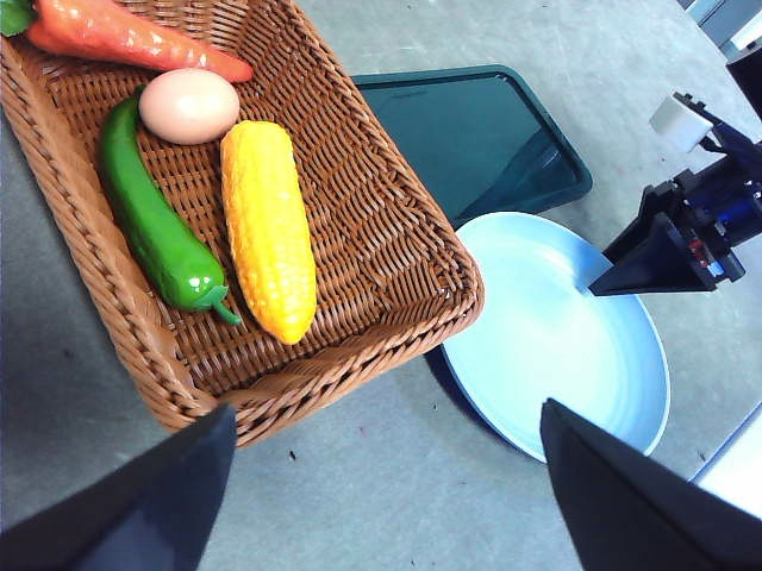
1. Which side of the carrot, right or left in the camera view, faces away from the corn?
left
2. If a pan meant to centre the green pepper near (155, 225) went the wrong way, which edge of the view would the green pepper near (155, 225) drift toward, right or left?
left
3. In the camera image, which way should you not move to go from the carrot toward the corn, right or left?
left
